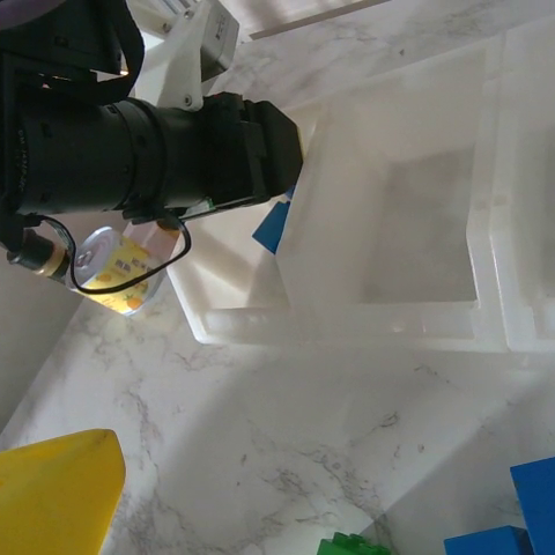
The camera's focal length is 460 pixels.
[request] With respect to the gripper, is the tin can seen at column 110, row 259 located on the left or on the right?
[reply] To line up with the tin can seen at column 110, row 259, the gripper must shift left.
[request] Along the gripper's pointing direction, how far is the fingertip plane from the tin can seen at column 110, row 259?
[reply] Along where the gripper points, the separation between its tips and the tin can seen at column 110, row 259 is 0.344 metres.
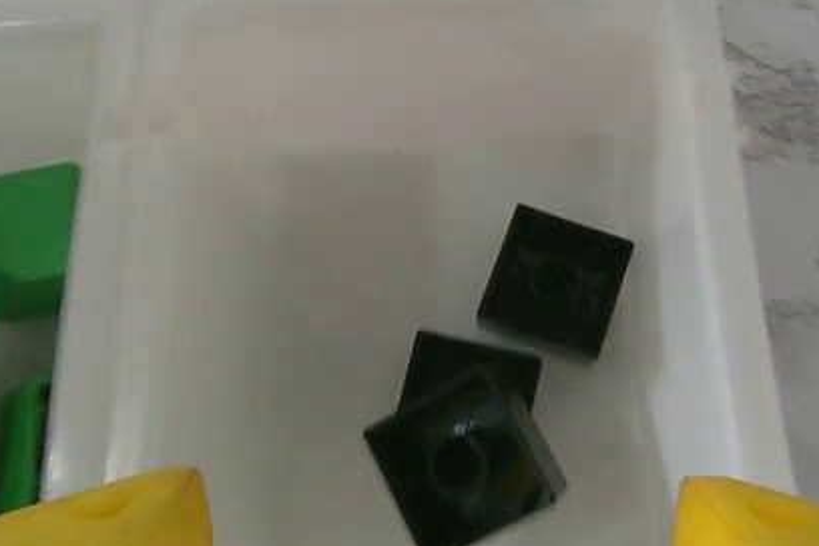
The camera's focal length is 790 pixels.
[request] With respect to the gripper, is the green lego seen at column 7, row 221 located on the left or on the right?
[reply] To line up with the green lego seen at column 7, row 221, the gripper must shift left.
[request] Along the gripper's pointing direction, how far is the fingertip plane from the green lego seen at column 7, row 221?
[reply] Along where the gripper points, the separation between its tips and the green lego seen at column 7, row 221 is 0.113 metres.
